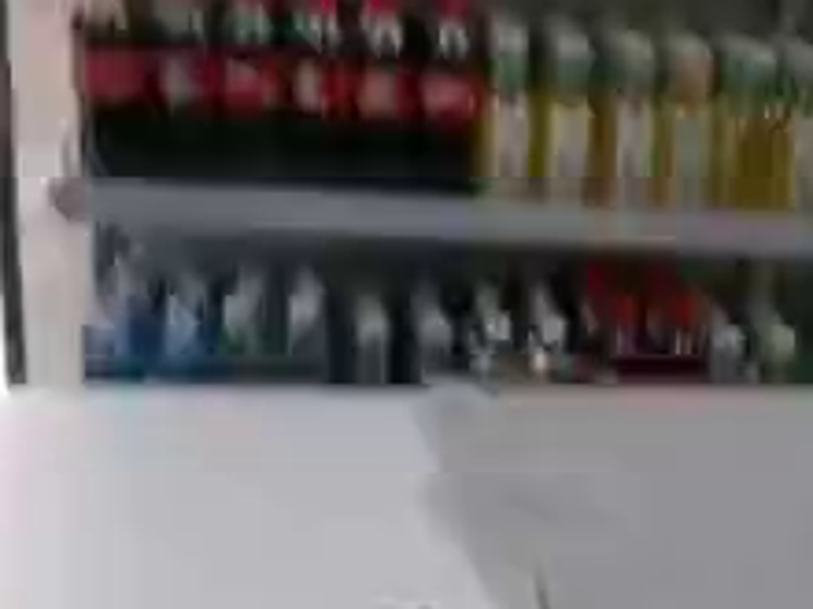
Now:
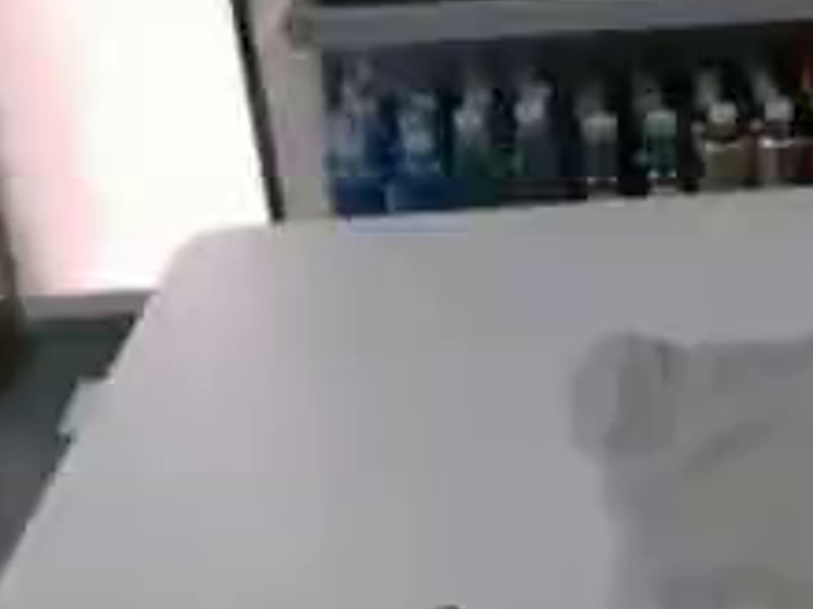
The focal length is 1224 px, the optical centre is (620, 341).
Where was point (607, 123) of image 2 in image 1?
[382, 328]
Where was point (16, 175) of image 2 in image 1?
out of view
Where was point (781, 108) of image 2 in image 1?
[557, 328]
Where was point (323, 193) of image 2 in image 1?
[75, 372]
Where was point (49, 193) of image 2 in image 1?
out of view
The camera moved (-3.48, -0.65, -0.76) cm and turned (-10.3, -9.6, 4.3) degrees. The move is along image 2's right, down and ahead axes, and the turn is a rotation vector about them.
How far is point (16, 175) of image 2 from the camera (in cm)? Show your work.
Match in image 1: out of view, so can't triangulate
Estimated depth ≈ 202.5 cm
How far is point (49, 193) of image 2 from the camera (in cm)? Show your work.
Match in image 1: out of view, so can't triangulate
Estimated depth ≈ 204.5 cm
